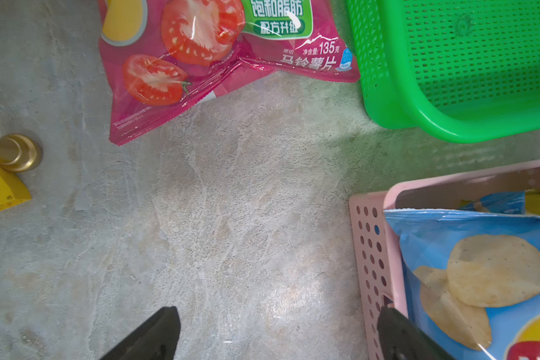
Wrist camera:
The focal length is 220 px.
Along the horizontal axis of the image, is the green basket at (478, 63) left or right of the magenta bag at (188, 44)?
right

up or down in the image to move the gripper toward the green basket at (478, 63)?
up

If the gripper travels 10 centimetres the way it's pointing, do its fingertips stop short of the point level with the green basket at (478, 63)? True or false?
true

Seen from the camera, does the magenta bag at (188, 44) have to move closer or farther to get over to the green basket at (478, 63)?
farther

